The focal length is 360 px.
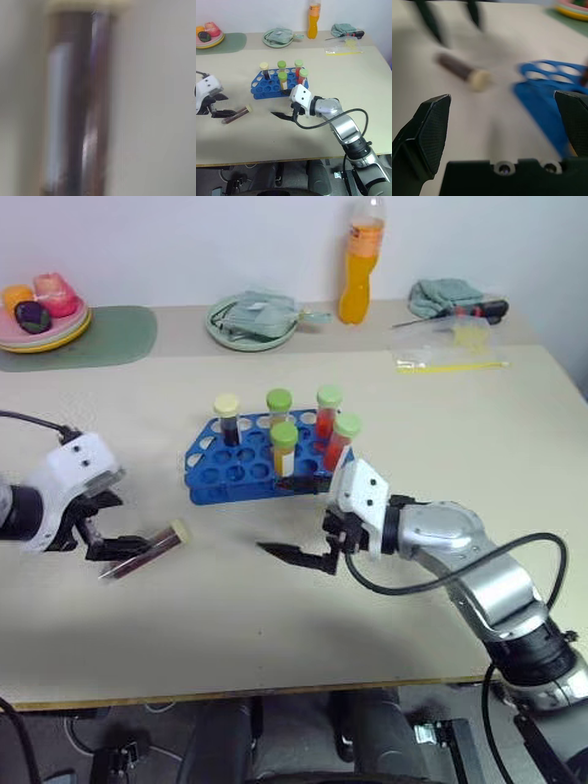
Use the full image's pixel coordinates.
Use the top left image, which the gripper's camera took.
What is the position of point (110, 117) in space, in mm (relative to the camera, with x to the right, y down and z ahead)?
(5, 8, 167)

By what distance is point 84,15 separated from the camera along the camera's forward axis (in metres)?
0.147

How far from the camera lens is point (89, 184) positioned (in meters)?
0.152

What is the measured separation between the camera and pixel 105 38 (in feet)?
0.497

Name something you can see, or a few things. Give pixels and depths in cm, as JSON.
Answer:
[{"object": "tube", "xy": [77, 116], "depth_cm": 15.1}]

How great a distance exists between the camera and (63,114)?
151 millimetres

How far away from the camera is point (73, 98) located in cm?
15.0

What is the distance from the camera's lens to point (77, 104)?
15.0 centimetres

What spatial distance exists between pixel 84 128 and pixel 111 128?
0.065ft

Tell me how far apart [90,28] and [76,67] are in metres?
0.017

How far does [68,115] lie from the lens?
0.151m

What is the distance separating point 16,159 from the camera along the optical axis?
164 mm

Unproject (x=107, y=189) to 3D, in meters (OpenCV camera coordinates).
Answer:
(0.003, 0.040, 0.168)
